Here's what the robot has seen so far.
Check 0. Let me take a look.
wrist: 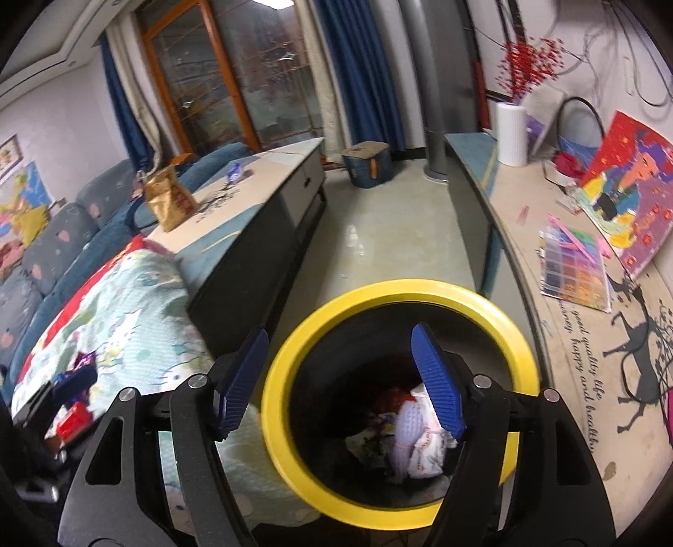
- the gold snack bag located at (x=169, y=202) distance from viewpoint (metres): 0.89
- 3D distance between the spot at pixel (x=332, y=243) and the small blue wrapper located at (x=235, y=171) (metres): 0.61
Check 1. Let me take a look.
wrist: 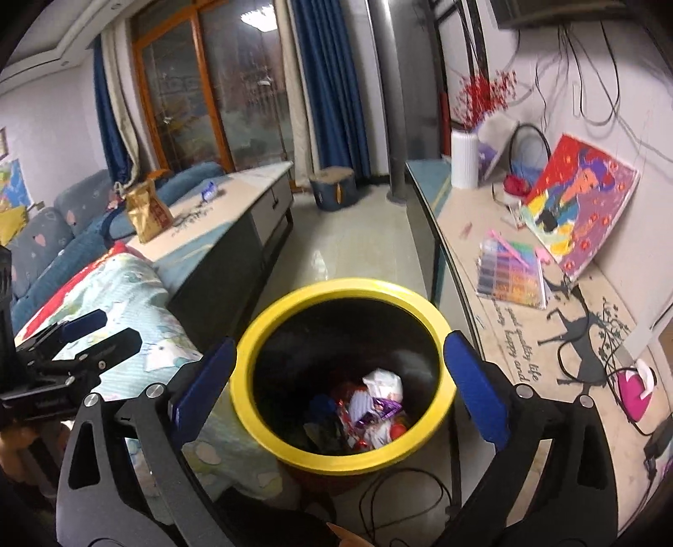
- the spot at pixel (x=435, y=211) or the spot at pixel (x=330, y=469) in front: spot at pixel (x=330, y=469)
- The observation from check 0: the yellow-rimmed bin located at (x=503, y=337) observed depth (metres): 0.22
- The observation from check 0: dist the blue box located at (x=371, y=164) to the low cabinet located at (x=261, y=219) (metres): 0.98
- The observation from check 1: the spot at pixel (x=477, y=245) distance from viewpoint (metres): 0.53
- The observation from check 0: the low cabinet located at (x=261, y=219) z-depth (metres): 0.85
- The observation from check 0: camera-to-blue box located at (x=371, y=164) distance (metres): 1.55
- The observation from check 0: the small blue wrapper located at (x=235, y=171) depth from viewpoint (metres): 1.12
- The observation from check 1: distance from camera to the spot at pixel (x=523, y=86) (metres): 0.47
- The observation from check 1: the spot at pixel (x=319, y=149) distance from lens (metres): 1.85
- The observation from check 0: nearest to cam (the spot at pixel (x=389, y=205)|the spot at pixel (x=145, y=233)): spot at pixel (x=389, y=205)
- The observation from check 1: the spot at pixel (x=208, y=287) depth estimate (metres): 0.76
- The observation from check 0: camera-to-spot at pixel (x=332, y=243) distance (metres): 1.30
